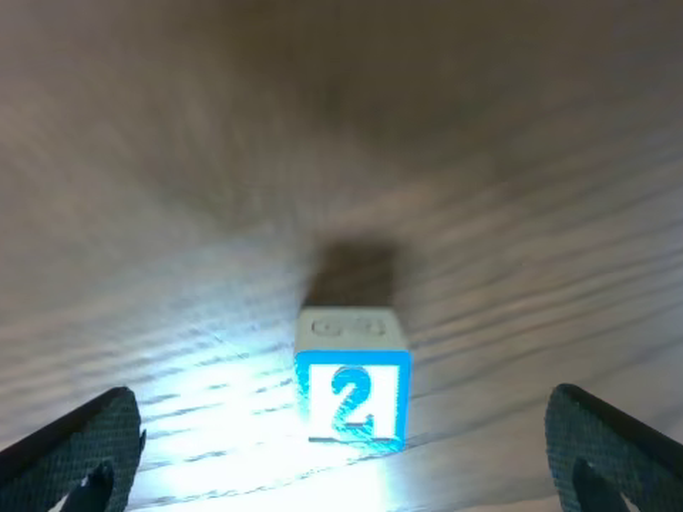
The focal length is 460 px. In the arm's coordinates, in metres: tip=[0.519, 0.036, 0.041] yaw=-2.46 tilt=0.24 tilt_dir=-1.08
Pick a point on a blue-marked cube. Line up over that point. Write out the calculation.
Blue-marked cube: at (355, 361)
Where the gripper would land: (331, 379)
Gap right in the image ≈ 0.005 m
Gap up in the image ≈ 0.005 m
Image right, in the arm's axes = (cos(yaw), sin(yaw)) = (cos(-2.46), sin(-2.46)) = (-0.777, -0.630)
Image up, in the arm's axes = (-sin(yaw), cos(yaw)) = (0.630, -0.777)
Move = gap right * image right + gap up * image up = 0.005 * (-0.777, -0.630) + 0.005 * (0.630, -0.777) = (-0.001, -0.007) m
Target = tip + move = (0.519, 0.036) + (-0.001, -0.007) = (0.518, 0.029) m
Distance to move = sqrt((-0.001)^2 + (-0.007)^2) = 0.007 m
Already lined up (within 0.02 m)? 0.007 < 0.02, so yes
